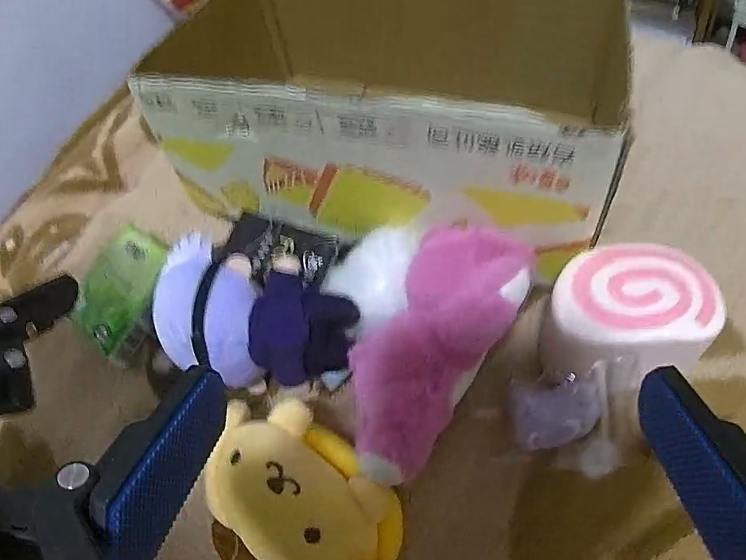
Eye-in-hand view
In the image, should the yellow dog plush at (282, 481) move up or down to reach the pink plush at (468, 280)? up
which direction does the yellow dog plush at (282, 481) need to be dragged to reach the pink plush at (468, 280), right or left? right
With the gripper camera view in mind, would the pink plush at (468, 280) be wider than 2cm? yep
